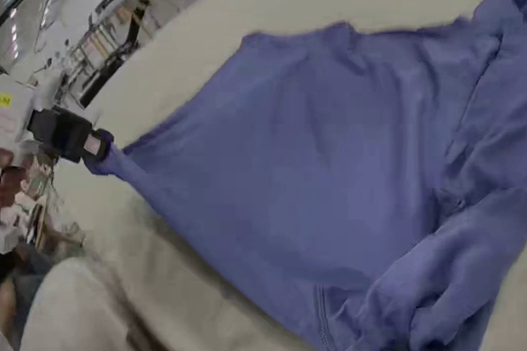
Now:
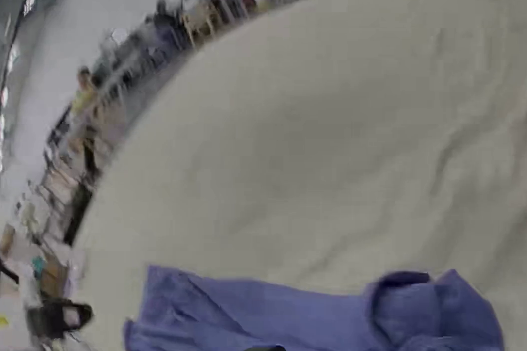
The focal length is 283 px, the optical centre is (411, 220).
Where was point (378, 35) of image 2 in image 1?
out of view
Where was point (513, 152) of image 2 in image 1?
out of view
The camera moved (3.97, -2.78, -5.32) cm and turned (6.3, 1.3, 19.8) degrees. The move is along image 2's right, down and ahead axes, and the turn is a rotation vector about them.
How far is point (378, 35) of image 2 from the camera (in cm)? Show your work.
Match in image 1: out of view, so can't triangulate
Estimated depth ≈ 61.4 cm
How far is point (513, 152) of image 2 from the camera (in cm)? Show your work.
Match in image 1: out of view, so can't triangulate
Estimated depth ≈ 34.8 cm
